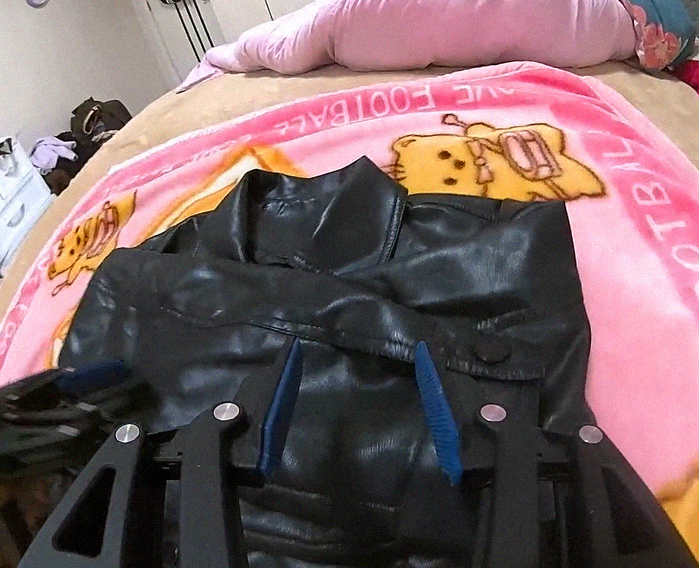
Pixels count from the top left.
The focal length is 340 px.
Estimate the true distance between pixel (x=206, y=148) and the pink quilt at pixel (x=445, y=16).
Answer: approx. 18.8 inches
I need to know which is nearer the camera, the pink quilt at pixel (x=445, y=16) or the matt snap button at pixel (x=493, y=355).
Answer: the matt snap button
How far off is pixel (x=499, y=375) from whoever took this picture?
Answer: approx. 5.2 inches
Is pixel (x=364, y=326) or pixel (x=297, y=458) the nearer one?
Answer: pixel (x=297, y=458)
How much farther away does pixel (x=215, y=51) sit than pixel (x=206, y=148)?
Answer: approx. 27.1 inches
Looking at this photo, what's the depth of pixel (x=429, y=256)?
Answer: approx. 7.7 inches
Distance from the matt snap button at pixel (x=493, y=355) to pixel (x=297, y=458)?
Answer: approx. 3.9 inches
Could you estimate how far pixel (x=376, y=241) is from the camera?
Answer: approx. 9.4 inches
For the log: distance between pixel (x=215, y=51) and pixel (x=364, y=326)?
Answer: approx. 63.5 inches
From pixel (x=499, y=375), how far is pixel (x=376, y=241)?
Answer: approx. 5.4 inches
